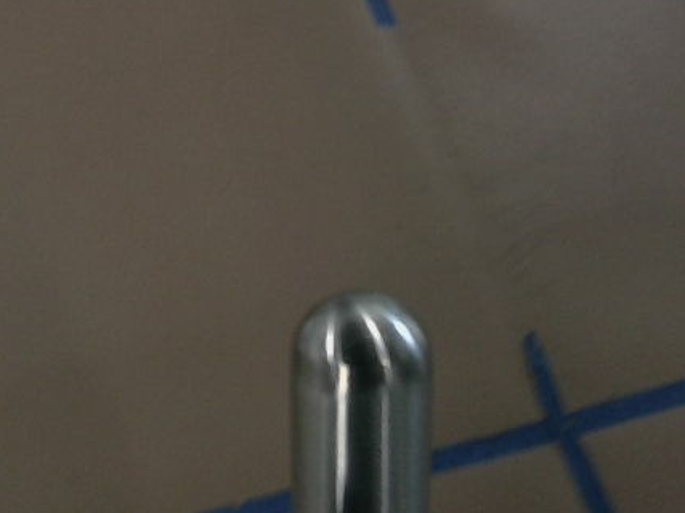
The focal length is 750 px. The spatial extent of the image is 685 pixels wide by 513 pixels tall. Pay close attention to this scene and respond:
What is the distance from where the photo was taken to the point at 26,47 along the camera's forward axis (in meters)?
0.405

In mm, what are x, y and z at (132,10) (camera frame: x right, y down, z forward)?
(-117, -138, 411)

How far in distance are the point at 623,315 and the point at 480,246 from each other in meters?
0.066

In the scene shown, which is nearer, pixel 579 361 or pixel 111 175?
pixel 579 361

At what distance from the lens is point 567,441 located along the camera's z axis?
306mm

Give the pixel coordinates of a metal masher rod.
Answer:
(363, 443)

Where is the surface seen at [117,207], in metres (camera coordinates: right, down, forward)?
(-0.110, -0.024, 0.360)

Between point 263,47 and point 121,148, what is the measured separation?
0.303ft

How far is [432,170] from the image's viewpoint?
1.169ft

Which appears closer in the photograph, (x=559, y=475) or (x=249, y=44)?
(x=559, y=475)

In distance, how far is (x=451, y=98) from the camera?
370 millimetres

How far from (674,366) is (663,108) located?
122 millimetres

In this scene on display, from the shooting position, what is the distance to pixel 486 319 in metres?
0.327

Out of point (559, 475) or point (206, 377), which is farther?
point (206, 377)

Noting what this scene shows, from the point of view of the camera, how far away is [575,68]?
14.43 inches

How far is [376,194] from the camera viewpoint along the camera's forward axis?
1.160ft

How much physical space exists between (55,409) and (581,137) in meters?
0.268

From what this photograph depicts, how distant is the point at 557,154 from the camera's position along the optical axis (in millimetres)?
350
